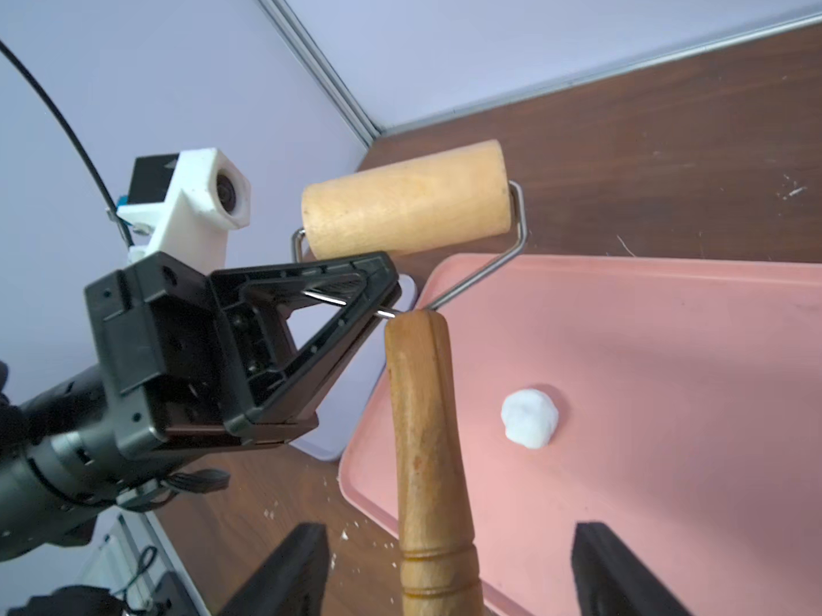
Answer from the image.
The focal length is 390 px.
How far should the jaws open to grab the white dough at pixel (530, 415)?
4.5 cm
Estimate the distance from the camera to the roller at pixel (431, 202).
16.4 cm
Roughly how far is the pink tray at pixel (745, 387) from the roller at pixel (431, 202) in the actual scene?
24.6 cm
What's the distance from my viewpoint to the pink tray at pixel (745, 387)?
25.9 cm
